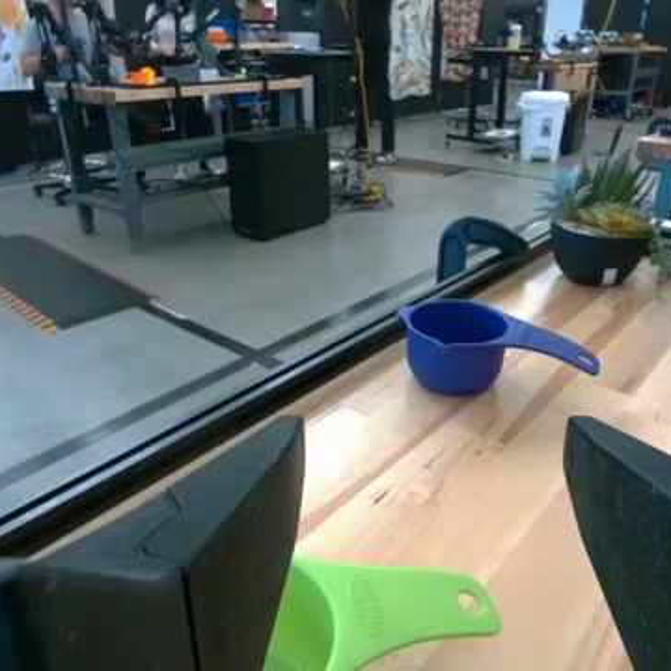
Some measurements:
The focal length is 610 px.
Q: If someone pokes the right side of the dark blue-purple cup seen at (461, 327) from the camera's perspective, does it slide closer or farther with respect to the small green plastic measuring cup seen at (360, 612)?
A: closer
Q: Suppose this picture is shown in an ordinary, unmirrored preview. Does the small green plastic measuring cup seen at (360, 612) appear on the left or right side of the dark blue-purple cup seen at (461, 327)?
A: left
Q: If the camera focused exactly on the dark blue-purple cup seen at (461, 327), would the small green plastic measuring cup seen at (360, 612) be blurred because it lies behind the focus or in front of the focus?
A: in front of the focus
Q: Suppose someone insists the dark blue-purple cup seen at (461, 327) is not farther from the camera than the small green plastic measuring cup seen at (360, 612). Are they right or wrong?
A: wrong
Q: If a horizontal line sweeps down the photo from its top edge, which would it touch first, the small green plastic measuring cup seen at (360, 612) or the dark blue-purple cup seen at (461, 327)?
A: the dark blue-purple cup
